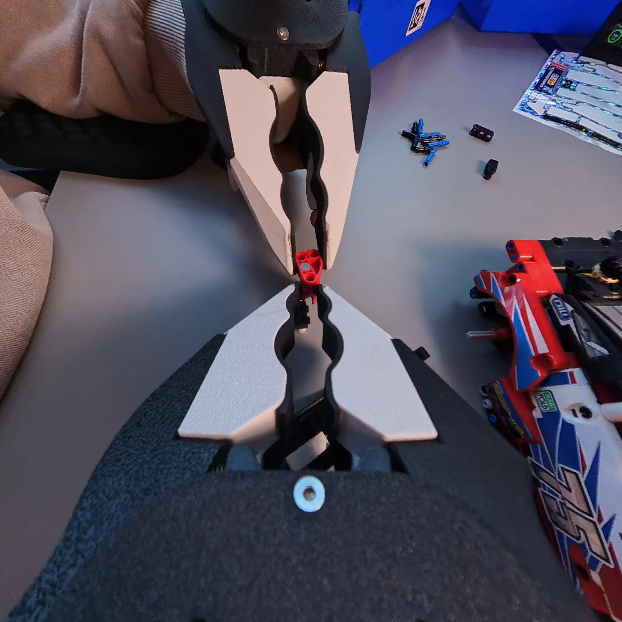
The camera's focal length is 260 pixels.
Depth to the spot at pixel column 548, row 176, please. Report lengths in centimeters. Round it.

It's 26 cm away.

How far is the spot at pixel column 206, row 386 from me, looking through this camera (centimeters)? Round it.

The spot at pixel column 206, row 386 sits about 8 cm away.

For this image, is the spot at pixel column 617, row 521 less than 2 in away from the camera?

No.

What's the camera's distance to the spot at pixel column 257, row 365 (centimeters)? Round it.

The camera is 8 cm from the spot at pixel column 257, row 365.

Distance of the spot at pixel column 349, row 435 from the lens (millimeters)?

Looks like 72 mm.

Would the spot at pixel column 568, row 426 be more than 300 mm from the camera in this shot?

No.

